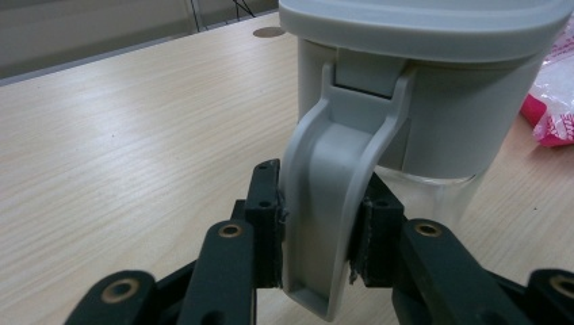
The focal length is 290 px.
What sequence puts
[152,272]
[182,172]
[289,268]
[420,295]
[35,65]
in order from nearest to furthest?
1. [420,295]
2. [289,268]
3. [152,272]
4. [182,172]
5. [35,65]

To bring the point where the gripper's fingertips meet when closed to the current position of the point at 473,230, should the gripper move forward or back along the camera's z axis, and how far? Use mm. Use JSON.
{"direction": "forward", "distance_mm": 40}

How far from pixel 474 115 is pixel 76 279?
0.601 ft

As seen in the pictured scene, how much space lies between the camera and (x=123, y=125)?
256 mm

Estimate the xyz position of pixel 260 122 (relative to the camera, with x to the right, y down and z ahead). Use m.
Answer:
(-0.022, -0.034, 0.246)

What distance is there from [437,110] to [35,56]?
173.0 centimetres

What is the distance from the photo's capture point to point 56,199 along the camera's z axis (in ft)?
0.624

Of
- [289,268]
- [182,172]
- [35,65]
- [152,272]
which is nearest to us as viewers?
[289,268]

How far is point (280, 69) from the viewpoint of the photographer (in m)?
0.324

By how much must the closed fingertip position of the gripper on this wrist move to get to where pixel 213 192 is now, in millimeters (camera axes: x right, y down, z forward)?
(-57, 12, 74)

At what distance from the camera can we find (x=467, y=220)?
0.159 metres

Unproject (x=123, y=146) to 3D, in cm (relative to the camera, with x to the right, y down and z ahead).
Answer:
(-12.9, -1.3, 23.1)

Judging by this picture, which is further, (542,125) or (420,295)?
(542,125)

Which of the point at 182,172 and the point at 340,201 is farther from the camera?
the point at 182,172

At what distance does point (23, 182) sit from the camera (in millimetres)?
205

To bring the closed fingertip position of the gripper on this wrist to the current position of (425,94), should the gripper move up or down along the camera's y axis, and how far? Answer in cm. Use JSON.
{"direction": "up", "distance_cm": 2.4}

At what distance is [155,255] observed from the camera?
0.155m

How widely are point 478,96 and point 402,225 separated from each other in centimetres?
3.5

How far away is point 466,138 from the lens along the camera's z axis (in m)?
0.073

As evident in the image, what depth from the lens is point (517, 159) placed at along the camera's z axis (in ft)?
0.631

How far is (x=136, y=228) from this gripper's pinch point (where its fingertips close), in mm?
117

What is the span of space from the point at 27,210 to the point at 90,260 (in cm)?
7.0

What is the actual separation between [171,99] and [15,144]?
12.9 centimetres

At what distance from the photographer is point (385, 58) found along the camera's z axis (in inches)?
2.68

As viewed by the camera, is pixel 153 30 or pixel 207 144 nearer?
pixel 207 144

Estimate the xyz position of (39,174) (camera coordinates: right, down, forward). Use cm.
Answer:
(-17.9, 0.8, 21.1)

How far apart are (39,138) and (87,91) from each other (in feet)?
0.285
